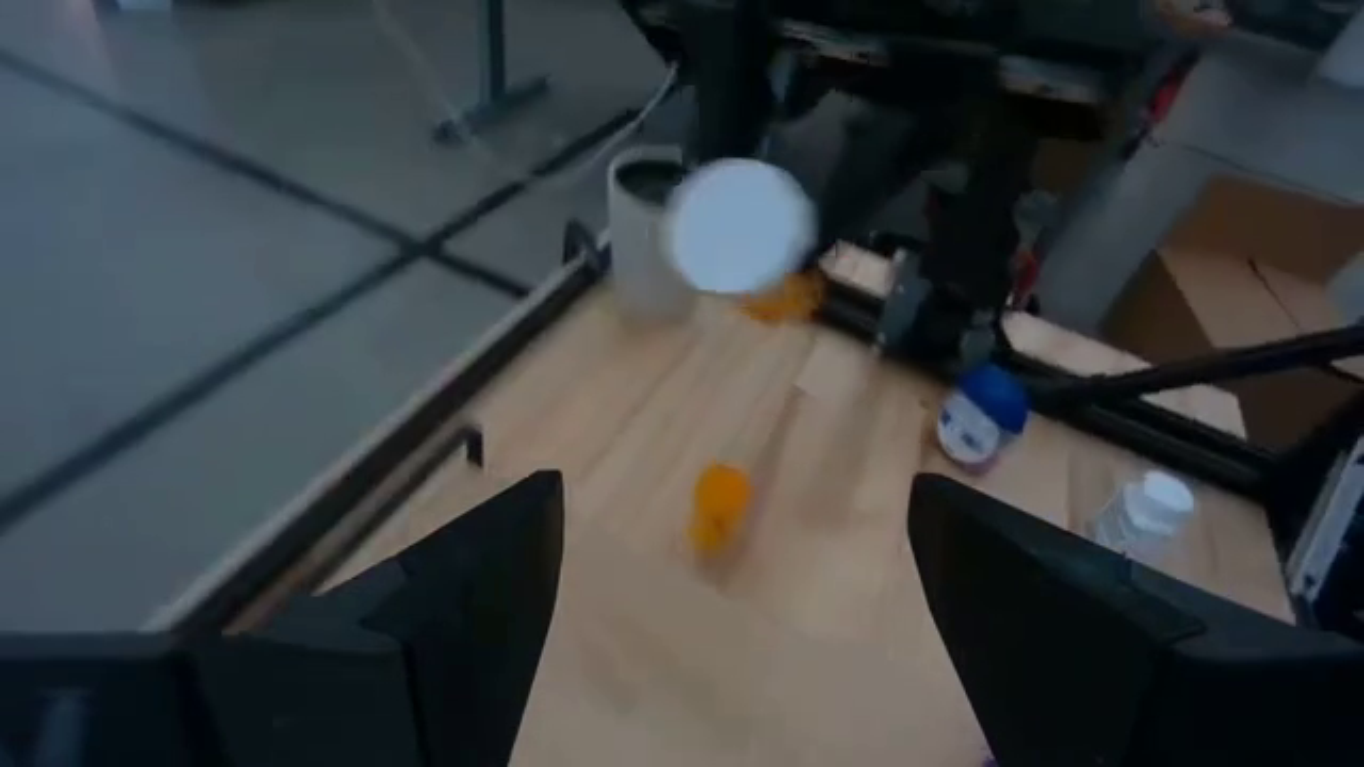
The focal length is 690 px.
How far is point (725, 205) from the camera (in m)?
0.22
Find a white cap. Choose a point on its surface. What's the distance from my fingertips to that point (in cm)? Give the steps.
Where the fingertips would meet: at (750, 510), depth ~ 11.0 cm
White cap: at (740, 209), depth ~ 22.1 cm
Ahead = object depth - fingertip depth = 22.1 - 11.0 = 11.1 cm
Right of the fingertips ~ 0.7 cm
Down from the fingertips ~ -7.7 cm
Distance = sqrt(ahead**2 + right**2 + down**2) = sqrt(11.1**2 + 0.7**2 + (-7.7)**2) = 13.5 cm
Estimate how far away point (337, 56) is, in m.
3.09
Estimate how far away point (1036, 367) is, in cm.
77.1
